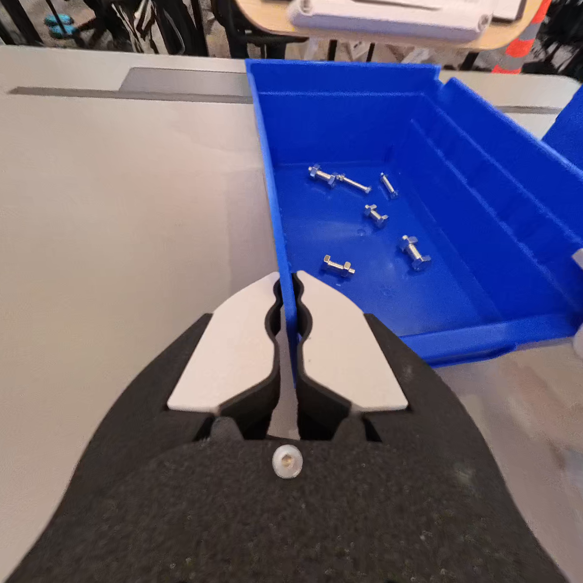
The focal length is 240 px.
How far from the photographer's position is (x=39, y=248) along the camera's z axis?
0.767 ft

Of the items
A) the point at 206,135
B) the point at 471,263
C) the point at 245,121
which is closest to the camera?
the point at 471,263

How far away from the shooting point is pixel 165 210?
27.1 cm

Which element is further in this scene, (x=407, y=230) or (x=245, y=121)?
(x=245, y=121)

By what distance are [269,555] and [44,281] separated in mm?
285

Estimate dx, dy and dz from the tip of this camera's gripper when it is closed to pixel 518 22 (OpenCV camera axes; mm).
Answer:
(256, -293, 132)

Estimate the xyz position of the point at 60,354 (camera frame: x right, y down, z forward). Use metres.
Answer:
(-0.177, 0.049, 0.188)

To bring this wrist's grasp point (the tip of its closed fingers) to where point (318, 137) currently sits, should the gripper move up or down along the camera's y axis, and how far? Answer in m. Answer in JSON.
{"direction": "up", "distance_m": 0.178}

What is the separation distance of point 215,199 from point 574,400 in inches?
15.14

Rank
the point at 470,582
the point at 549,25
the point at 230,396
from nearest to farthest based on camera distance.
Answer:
1. the point at 470,582
2. the point at 230,396
3. the point at 549,25

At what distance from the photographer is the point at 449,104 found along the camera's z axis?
250 millimetres

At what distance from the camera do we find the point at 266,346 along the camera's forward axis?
0.263 feet

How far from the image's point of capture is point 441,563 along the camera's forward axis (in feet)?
0.12

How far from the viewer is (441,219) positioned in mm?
269

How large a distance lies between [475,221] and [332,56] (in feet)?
8.37

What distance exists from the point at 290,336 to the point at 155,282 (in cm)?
17.0

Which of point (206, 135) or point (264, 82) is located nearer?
point (264, 82)

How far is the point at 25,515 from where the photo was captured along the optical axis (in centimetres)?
14.2

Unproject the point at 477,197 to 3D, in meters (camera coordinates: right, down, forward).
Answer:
(0.173, -0.088, 0.228)

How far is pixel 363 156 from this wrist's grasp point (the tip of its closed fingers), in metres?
0.27

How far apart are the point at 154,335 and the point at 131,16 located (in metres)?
2.11

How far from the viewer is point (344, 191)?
300 mm

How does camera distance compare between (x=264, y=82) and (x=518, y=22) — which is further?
(x=518, y=22)

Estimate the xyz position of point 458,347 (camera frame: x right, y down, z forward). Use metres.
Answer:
(0.097, 0.032, 0.142)

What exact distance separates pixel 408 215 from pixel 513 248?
107mm

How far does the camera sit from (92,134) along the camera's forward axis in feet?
1.09

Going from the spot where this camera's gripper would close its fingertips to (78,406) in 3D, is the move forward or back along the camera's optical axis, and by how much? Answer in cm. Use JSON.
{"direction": "forward", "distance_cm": 2.8}
